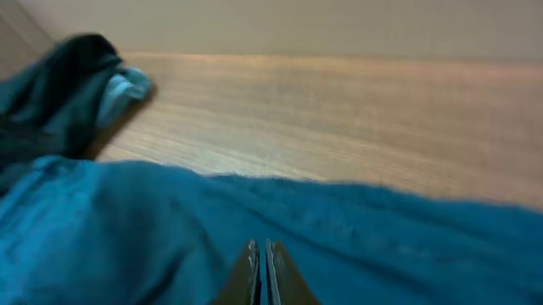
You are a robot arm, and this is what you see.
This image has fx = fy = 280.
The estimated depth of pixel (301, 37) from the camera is 27.2 centimeters.
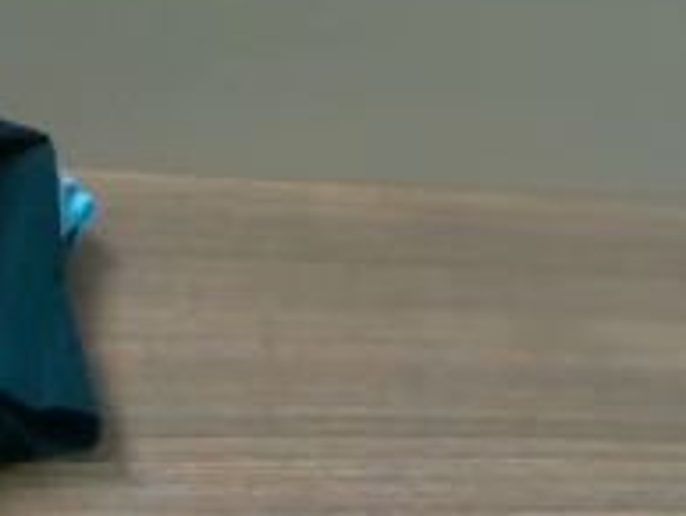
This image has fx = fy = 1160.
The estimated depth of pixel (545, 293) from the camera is 54.7 centimeters.
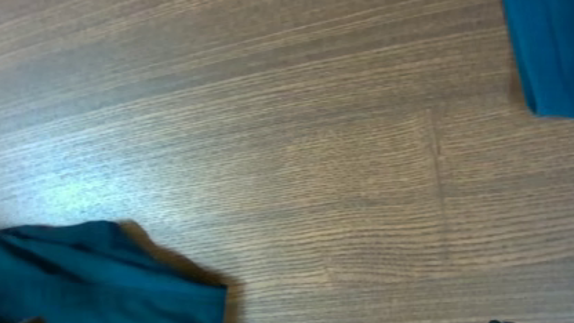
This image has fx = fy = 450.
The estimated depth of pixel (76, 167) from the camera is 33.2 centimeters.
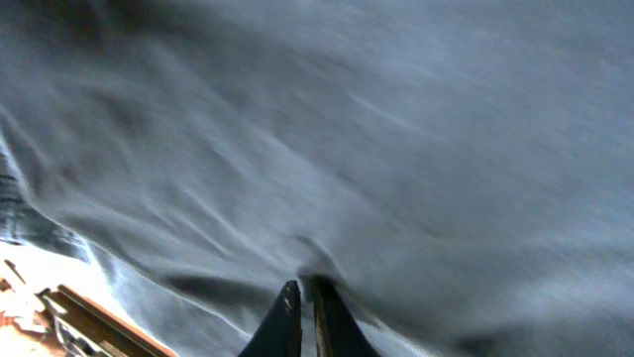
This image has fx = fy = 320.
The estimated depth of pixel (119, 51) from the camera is 9.7 centimeters.
